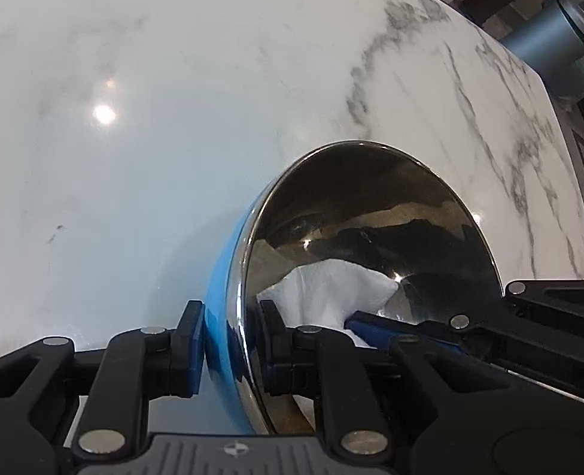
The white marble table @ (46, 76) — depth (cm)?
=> 17.0cm
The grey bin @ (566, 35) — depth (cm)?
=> 135.0cm
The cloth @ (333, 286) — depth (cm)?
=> 16.6cm
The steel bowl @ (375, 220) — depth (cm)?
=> 18.6cm
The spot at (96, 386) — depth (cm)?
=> 7.4cm
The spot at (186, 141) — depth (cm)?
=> 20.1cm
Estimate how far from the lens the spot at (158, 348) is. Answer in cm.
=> 10.3cm
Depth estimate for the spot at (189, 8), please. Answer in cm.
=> 22.9cm
